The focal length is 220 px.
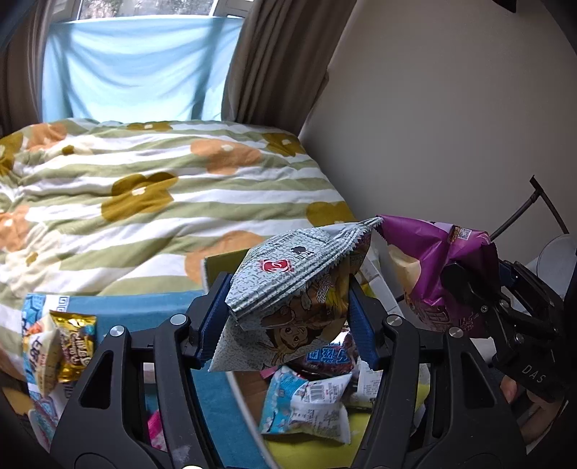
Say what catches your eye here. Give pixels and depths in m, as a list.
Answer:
- flowered quilt (144, 188): 0.647 m

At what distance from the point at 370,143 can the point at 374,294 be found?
30.58 inches

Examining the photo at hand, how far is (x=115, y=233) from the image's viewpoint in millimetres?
510

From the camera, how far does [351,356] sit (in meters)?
0.273

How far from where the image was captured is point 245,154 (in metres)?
0.915

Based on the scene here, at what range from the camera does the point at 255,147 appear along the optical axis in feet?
3.334

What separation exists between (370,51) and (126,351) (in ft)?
4.023

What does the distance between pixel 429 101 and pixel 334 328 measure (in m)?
0.864

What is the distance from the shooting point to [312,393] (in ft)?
0.730

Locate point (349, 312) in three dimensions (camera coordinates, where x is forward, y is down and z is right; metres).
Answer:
(0.098, 0.044, 0.030)

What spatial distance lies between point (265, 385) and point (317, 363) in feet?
0.284

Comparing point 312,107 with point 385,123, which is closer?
point 385,123

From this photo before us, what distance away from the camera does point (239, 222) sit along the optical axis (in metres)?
0.721

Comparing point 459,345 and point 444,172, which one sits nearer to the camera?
point 459,345

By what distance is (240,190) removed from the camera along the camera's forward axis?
81.6cm

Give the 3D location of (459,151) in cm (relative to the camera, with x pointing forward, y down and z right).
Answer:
(54.6, -23.0, 56.9)

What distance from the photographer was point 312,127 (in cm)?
128.3

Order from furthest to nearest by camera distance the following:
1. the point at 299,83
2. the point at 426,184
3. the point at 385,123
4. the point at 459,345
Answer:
the point at 299,83 → the point at 385,123 → the point at 426,184 → the point at 459,345
